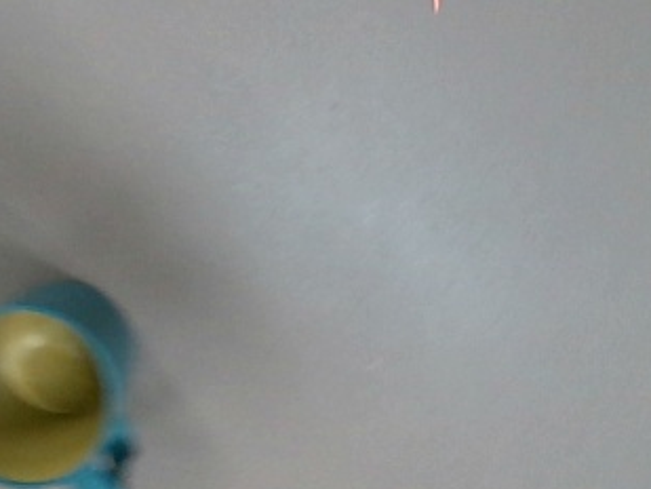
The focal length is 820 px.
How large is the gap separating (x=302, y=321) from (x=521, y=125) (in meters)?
0.153

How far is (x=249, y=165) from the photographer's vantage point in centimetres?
42.8

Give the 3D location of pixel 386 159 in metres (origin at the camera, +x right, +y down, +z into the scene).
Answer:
(0.031, -0.045, 0.435)

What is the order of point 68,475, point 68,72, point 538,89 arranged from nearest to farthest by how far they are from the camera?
point 68,475, point 68,72, point 538,89

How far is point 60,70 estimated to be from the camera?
0.412m

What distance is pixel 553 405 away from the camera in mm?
457

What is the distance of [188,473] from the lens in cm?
44.0

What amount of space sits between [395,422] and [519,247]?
0.114 metres

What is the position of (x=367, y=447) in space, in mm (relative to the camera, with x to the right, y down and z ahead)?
(21, 110, 449)

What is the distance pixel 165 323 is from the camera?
43.1cm

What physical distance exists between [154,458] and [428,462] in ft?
0.486

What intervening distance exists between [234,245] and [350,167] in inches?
2.88

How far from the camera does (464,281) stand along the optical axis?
1.462ft

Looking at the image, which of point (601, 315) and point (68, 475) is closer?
point (68, 475)

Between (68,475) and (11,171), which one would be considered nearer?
(68,475)

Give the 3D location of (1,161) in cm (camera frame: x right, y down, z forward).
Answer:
(-17.2, -4.4, 41.3)

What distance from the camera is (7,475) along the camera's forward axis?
1.137ft

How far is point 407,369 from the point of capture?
447 mm

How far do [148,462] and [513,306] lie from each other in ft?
0.697

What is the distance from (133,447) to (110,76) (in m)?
0.200

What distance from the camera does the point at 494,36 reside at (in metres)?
0.435

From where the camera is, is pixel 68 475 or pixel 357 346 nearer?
pixel 68 475

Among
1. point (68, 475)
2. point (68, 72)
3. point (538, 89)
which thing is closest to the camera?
point (68, 475)
